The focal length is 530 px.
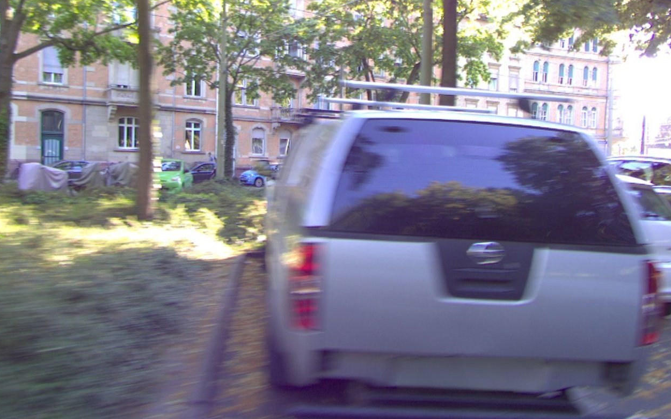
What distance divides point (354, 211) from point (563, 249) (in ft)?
3.22

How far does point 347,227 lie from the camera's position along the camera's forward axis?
2.34 m

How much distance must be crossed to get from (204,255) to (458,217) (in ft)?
14.3

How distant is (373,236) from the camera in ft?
7.79

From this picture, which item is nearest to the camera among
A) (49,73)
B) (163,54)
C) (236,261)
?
(236,261)

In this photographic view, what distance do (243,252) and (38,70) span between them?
29313 millimetres

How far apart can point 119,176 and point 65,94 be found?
1557 cm

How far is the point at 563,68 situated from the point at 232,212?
58.1 metres

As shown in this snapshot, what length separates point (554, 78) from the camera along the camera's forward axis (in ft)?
192

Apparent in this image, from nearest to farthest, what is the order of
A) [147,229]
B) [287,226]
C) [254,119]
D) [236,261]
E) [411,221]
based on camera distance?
1. [411,221]
2. [287,226]
3. [147,229]
4. [236,261]
5. [254,119]

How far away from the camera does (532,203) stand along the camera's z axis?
9.14 feet

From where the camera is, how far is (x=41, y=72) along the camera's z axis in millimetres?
30270

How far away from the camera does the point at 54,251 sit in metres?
4.62

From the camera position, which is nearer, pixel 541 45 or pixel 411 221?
pixel 411 221

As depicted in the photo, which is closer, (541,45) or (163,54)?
(541,45)

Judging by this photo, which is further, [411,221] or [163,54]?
[163,54]

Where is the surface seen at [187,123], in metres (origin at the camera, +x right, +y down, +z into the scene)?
(-11.53, -6.44, 39.93)

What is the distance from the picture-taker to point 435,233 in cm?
238

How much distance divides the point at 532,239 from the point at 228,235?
238 inches

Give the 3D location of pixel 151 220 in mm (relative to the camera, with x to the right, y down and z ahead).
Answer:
(-2532, 152, 7073)

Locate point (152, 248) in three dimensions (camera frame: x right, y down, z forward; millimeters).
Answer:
(-1815, 373, 5138)

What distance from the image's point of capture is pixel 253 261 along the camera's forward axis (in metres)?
6.83

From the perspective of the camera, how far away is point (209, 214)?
368 inches
